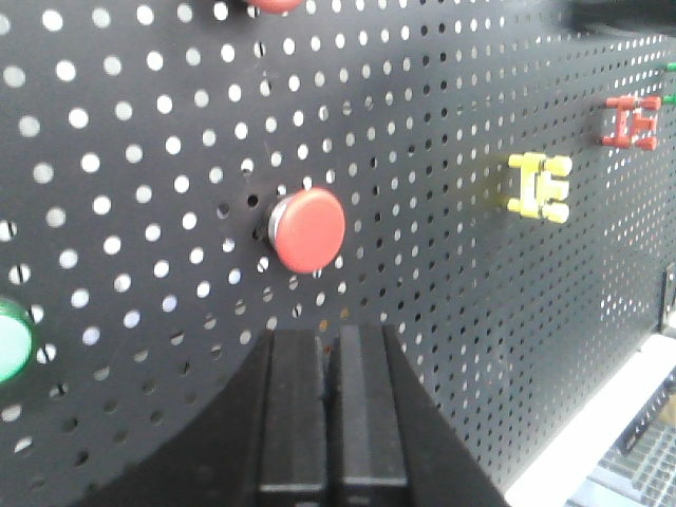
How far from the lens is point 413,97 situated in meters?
0.299

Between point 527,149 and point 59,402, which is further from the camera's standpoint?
point 527,149

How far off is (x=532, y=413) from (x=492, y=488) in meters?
0.455

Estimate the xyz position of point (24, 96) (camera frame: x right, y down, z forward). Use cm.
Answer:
(-10.1, -4.5, 17.5)

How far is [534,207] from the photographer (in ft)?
1.155

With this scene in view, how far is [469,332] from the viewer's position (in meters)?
0.384

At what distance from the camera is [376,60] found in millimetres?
276

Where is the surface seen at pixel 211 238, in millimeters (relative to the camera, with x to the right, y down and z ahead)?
(-50, 3, 229)

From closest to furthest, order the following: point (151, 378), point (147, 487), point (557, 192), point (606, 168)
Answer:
1. point (147, 487)
2. point (151, 378)
3. point (557, 192)
4. point (606, 168)

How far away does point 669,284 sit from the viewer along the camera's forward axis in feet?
2.185

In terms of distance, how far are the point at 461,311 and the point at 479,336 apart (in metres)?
0.033

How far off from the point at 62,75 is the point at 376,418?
0.538 feet

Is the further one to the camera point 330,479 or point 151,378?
point 151,378

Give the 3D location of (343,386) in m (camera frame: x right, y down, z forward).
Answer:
(0.003, 0.026, 0.087)

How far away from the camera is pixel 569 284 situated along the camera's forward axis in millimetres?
478

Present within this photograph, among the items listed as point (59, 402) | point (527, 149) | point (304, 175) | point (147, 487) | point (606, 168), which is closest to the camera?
point (147, 487)

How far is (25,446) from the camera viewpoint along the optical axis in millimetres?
197

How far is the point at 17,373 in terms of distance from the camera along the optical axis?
188mm

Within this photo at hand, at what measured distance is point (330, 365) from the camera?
0.099 metres

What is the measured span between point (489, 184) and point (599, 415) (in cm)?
34.5

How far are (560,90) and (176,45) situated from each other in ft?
1.038

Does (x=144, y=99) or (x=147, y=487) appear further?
(x=144, y=99)

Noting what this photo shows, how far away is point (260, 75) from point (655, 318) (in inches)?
25.49
